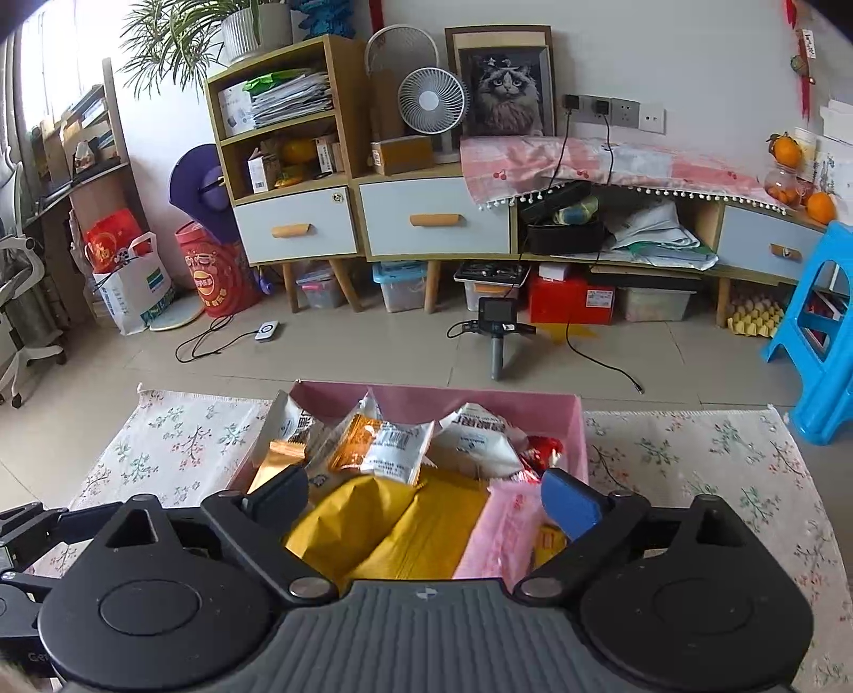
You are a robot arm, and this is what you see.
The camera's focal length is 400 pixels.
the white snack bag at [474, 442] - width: 5.8 cm.
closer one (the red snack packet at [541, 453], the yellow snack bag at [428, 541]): The yellow snack bag.
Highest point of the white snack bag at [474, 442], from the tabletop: 5.4 cm.
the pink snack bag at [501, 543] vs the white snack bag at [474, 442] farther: The white snack bag.
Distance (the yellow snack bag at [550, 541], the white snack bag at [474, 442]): 8.7 cm.
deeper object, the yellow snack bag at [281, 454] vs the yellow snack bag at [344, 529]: The yellow snack bag at [281, 454].
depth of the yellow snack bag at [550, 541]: 22.9 cm.
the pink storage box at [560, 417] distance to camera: 31.0 cm.
